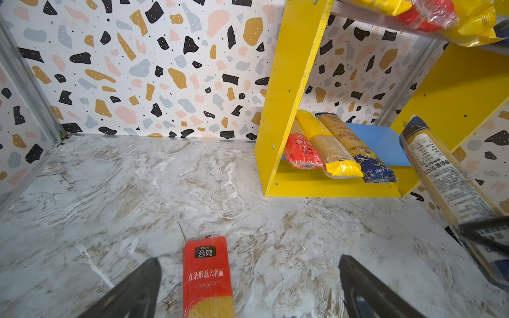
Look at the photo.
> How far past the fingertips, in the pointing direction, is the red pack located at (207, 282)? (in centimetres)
About 13.4 centimetres.
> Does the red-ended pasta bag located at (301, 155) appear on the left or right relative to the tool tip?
Right.
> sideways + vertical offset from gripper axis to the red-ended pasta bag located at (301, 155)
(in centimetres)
10.8 centimetres to the right; 5.6 centimetres down.
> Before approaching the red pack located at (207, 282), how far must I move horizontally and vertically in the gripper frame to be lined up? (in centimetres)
7.3 centimetres to the left; 21.6 centimetres down.
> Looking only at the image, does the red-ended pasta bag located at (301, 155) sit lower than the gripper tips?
No.
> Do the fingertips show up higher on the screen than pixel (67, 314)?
Yes.
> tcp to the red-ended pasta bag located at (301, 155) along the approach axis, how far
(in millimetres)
About 280 millimetres.
